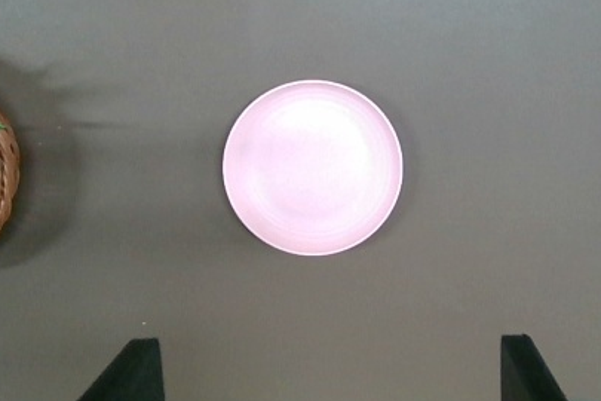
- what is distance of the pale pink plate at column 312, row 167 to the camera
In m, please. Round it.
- ~0.65 m.
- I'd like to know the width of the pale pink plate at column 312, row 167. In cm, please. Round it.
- ~20 cm.
